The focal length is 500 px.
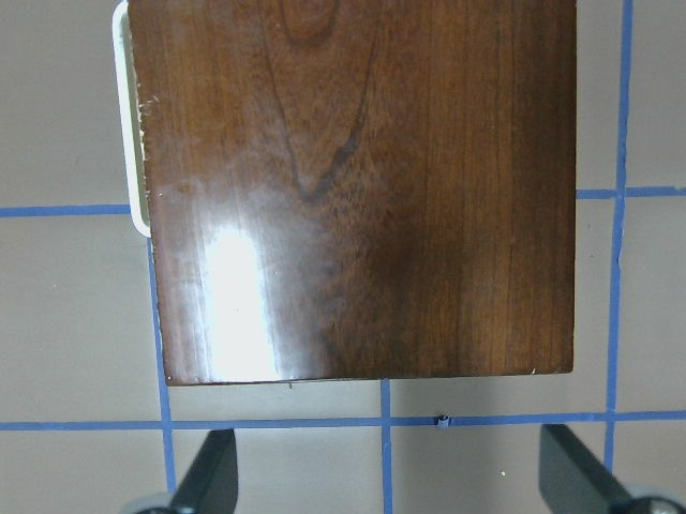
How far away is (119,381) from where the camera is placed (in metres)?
0.541

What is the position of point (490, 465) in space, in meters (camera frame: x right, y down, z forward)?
(0.159, 0.227, 0.545)

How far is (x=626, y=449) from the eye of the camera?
1.773 ft

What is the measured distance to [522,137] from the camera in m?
0.288

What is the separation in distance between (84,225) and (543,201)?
0.452 m

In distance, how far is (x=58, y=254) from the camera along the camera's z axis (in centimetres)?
52.5

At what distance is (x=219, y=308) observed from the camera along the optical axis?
30.6 cm

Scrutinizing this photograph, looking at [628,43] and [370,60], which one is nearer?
[370,60]

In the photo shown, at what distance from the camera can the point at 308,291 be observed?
0.304m

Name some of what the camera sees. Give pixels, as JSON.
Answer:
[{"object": "white handle", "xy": [132, 130]}]

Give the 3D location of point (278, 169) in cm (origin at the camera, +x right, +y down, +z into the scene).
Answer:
(-4.0, -5.3, 29.4)

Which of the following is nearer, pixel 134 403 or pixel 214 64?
pixel 214 64

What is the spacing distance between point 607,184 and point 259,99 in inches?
15.02

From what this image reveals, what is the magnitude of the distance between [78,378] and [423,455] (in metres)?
0.387

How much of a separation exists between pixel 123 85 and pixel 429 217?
0.231 meters

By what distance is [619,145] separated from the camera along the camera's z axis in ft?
1.634

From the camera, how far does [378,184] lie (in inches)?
11.56
